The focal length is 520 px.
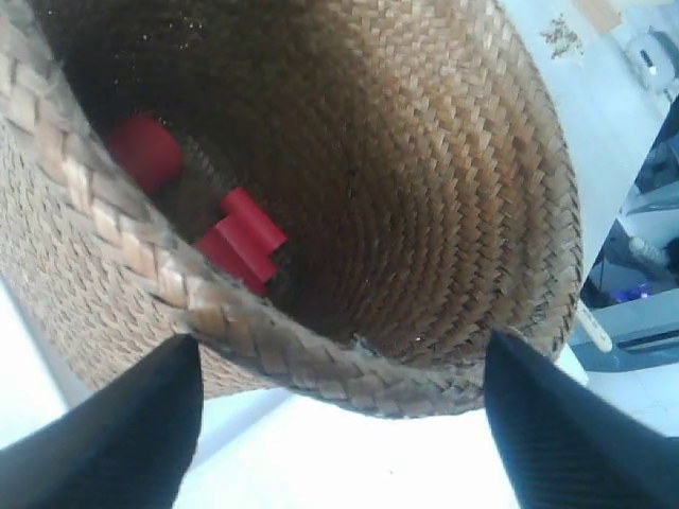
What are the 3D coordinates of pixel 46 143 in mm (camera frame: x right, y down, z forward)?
(-53, -16, 97)

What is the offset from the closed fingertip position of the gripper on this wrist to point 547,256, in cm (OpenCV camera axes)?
(8.9, -2.1, 10.6)

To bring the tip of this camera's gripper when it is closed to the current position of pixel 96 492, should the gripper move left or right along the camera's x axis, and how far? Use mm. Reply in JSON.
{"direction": "left", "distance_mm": 33}

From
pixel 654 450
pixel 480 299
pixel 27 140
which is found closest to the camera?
pixel 654 450

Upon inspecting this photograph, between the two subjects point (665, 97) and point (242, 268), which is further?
point (665, 97)

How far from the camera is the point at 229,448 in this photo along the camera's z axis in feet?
1.129

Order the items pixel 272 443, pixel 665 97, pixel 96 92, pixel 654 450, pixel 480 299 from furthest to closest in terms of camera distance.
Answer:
pixel 665 97, pixel 272 443, pixel 96 92, pixel 480 299, pixel 654 450

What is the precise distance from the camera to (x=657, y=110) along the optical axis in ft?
4.644

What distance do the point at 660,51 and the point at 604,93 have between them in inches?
18.47

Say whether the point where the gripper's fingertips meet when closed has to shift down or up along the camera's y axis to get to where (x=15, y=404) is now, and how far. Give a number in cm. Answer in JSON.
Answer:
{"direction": "down", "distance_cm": 6.3}

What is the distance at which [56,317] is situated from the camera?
0.778ft

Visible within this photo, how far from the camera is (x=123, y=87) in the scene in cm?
32.1

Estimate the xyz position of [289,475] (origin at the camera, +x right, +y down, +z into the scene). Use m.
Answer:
(-0.033, 0.168, 0.361)

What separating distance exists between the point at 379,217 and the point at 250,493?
196mm

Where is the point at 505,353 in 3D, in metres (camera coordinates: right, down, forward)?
(0.034, 0.025, 0.105)

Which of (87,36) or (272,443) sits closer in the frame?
(87,36)

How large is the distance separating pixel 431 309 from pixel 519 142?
0.315 feet

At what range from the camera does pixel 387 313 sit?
0.904 feet

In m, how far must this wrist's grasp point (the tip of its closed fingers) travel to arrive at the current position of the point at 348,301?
0.199

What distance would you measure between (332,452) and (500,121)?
0.263 m

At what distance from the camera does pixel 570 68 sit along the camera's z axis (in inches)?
44.58

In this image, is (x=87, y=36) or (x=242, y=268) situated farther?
(x=242, y=268)

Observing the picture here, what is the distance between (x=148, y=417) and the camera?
0.087 meters

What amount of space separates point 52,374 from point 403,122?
25.1 centimetres

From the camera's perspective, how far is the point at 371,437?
414mm

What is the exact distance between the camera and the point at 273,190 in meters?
0.394

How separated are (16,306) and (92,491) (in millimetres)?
282
